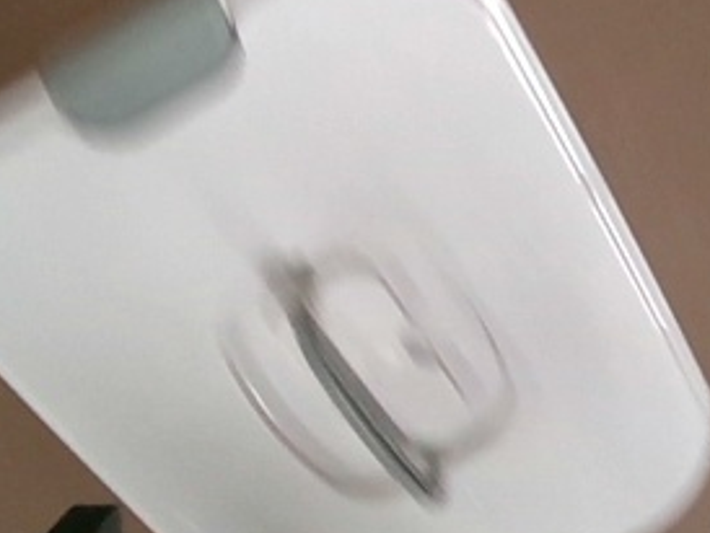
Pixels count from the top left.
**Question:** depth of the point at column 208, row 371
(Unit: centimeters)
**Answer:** 41 cm

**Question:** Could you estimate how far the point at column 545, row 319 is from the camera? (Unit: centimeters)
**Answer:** 41 cm

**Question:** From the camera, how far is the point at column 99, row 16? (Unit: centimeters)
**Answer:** 49 cm

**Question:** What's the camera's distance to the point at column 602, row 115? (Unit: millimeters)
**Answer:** 539 mm

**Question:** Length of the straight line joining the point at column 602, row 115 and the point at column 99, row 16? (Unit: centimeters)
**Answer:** 26 cm

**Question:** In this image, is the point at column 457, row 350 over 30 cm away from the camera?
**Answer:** yes

